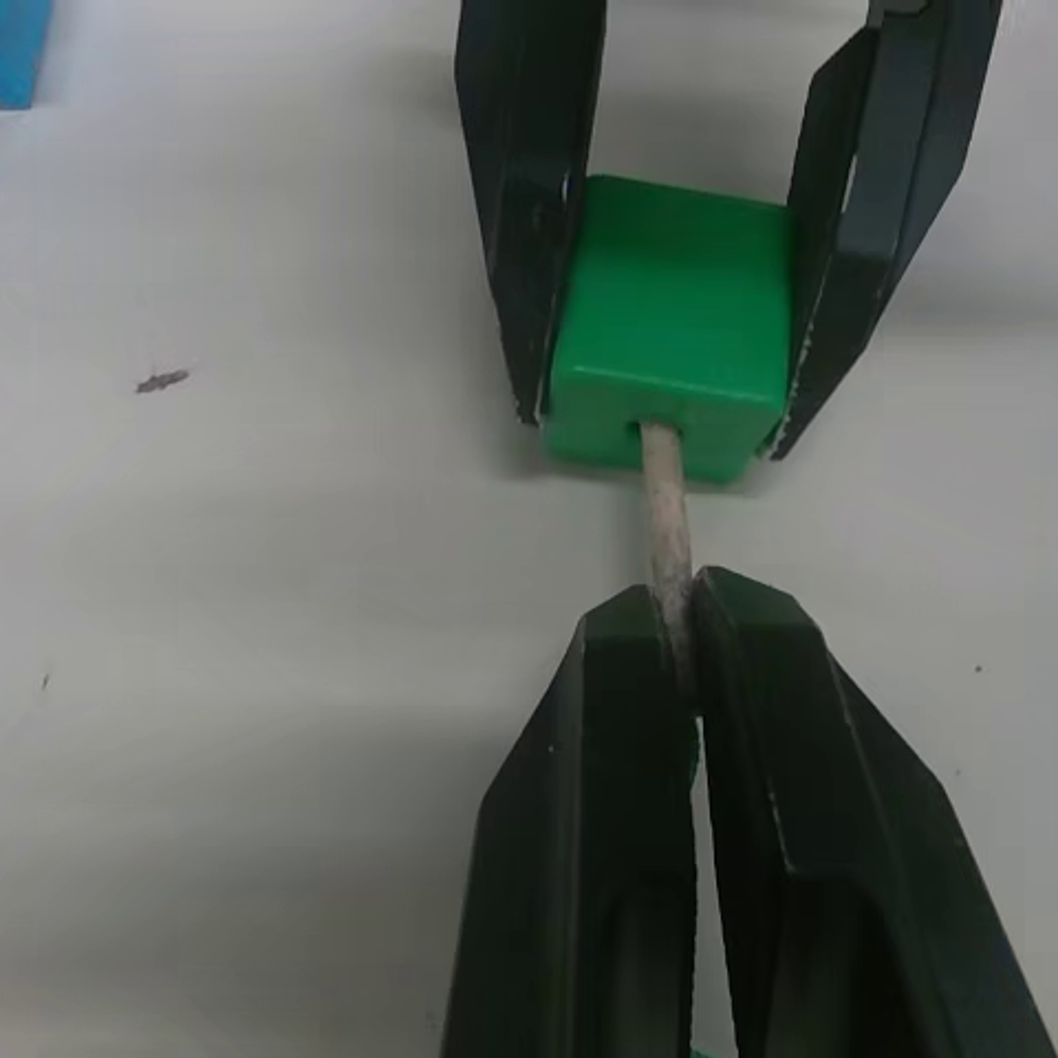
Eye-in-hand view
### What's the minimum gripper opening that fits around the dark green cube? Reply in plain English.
1.1 in, roughly.

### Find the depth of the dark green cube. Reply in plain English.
4.1 in from the camera.

